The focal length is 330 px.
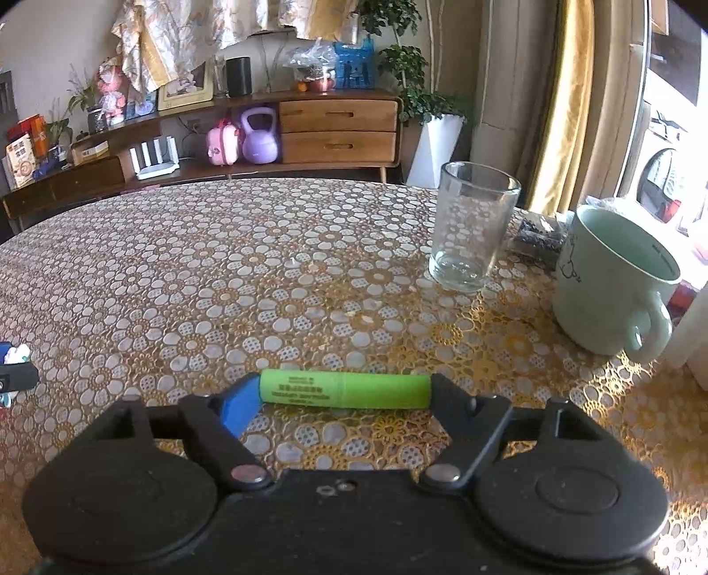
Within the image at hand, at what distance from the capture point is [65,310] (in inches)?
7.92

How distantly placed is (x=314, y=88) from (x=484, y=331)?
4.888 ft

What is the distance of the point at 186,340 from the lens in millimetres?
185

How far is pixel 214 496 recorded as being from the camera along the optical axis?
0.158ft

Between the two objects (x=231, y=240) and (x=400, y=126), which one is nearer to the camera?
(x=231, y=240)

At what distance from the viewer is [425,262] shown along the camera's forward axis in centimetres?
24.7

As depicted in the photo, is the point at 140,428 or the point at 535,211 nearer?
the point at 140,428

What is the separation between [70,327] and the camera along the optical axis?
7.40 inches

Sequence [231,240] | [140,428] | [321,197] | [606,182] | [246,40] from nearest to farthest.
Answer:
1. [140,428]
2. [231,240]
3. [321,197]
4. [606,182]
5. [246,40]

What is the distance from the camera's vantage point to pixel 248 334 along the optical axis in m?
0.191

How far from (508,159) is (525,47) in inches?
21.62

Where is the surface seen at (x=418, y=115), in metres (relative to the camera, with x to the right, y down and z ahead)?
(0.300, -0.796, 1.227)

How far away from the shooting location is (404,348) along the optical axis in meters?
0.184

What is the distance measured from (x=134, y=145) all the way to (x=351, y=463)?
1.869 metres

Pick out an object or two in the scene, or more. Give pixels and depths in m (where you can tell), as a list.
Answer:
- green tube (345, 389): 0.145 m
- pale green mug (615, 274): 0.135 m
- clear drinking glass (471, 226)

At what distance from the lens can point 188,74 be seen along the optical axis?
127.1 cm

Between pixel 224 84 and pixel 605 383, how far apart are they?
1.841 metres

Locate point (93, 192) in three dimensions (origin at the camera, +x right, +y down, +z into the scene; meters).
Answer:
(-1.391, -0.599, 1.330)
